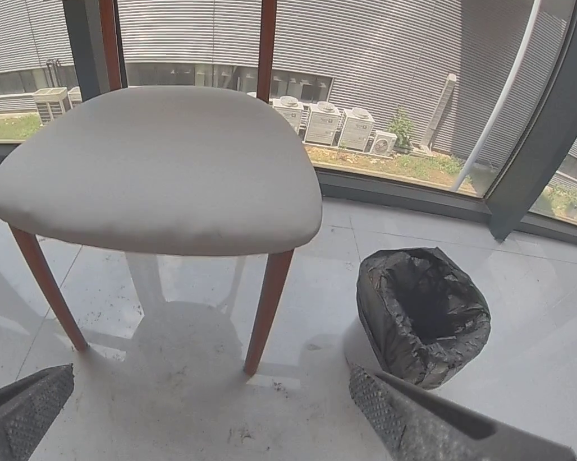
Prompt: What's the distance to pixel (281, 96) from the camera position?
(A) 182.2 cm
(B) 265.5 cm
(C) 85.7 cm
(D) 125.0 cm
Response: C

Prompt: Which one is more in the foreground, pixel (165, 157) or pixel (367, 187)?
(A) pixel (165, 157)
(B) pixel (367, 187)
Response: A

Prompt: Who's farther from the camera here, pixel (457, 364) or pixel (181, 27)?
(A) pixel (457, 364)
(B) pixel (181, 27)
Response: B

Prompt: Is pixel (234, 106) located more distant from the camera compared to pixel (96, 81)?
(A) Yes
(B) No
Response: B

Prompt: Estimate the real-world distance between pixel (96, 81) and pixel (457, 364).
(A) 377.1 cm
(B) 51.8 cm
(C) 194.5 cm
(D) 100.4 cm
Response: D

